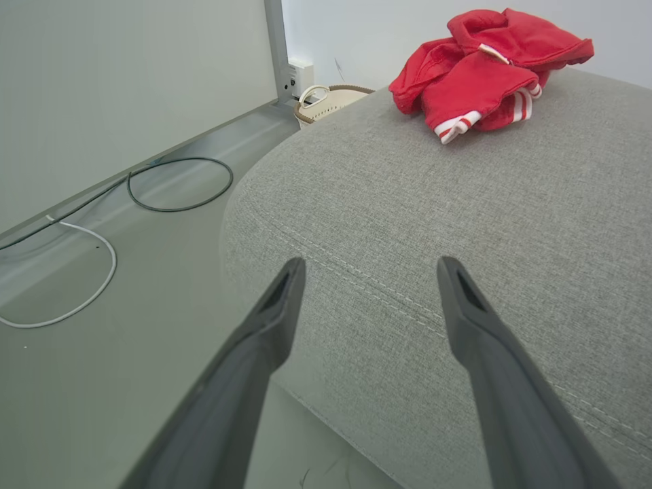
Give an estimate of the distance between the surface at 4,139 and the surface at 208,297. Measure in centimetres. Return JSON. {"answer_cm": 38.8}
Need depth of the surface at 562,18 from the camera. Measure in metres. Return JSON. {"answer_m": 0.511}
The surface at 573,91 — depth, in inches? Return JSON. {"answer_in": 11.9}
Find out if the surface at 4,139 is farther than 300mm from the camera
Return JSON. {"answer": true}
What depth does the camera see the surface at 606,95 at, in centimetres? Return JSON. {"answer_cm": 29.3}
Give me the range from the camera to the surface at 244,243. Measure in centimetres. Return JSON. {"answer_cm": 25.5}
